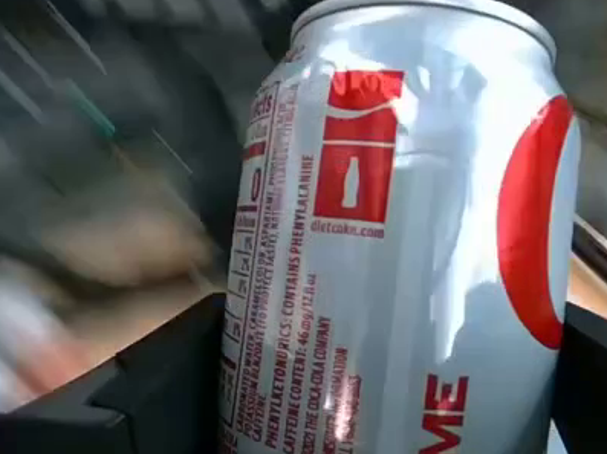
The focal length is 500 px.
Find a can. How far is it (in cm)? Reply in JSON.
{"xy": [407, 204], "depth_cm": 7.3}
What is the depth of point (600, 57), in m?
3.083
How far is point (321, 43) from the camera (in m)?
0.082
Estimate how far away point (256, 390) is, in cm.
7.7
